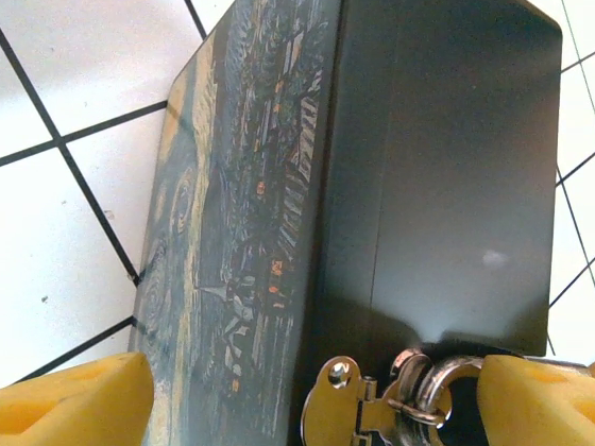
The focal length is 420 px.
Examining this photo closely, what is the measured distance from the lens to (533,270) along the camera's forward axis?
119 millimetres

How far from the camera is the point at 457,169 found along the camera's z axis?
105mm

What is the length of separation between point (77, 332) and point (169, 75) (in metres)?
0.150

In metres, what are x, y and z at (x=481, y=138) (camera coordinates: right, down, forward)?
(0.049, -0.022, 0.110)

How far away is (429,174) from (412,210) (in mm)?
11

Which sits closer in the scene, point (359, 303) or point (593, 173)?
point (359, 303)

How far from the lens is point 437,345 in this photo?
94 millimetres

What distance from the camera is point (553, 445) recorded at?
0.066 metres

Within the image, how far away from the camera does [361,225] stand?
8.9 cm

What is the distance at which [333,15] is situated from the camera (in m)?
0.089

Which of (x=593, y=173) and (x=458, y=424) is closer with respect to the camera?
(x=458, y=424)

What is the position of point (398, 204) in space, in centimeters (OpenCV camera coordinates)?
(2.3, -0.4, 9.4)

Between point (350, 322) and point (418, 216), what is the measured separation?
1.21 inches

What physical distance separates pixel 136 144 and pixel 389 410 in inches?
7.99

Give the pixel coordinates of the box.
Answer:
[439, 156]

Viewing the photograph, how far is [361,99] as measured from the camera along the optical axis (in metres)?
0.089

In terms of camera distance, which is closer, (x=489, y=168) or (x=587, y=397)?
(x=587, y=397)

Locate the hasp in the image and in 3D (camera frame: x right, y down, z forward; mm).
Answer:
(338, 427), at (8, 40, 81)

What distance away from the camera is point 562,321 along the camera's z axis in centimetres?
41.7
